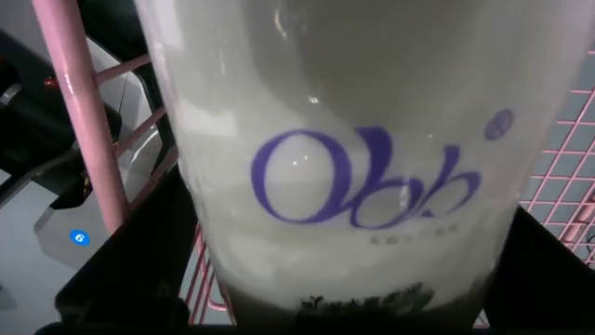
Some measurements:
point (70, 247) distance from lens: 31.1 inches
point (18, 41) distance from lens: 22.6 inches
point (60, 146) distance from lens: 28.1 inches
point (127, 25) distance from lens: 30.3 inches
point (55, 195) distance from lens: 31.1 inches
